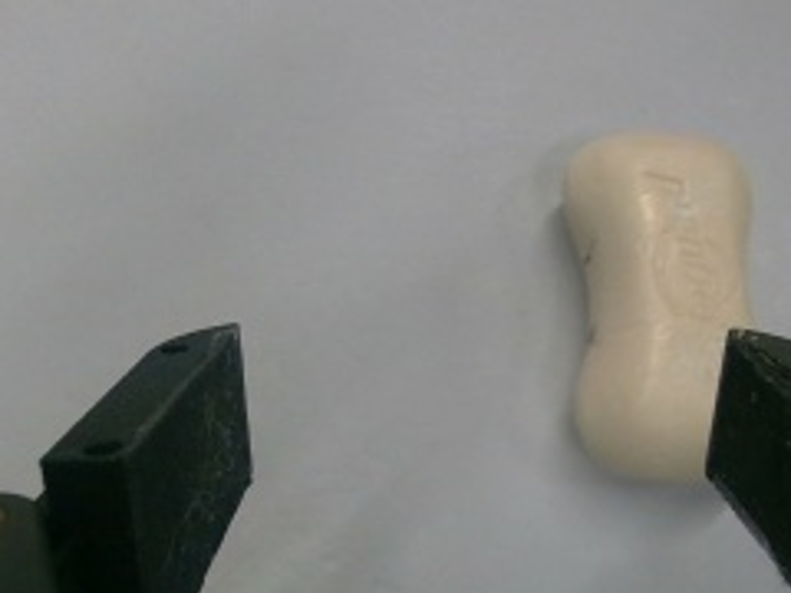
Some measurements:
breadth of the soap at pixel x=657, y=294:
1.5 in
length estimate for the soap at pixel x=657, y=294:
3.5 in
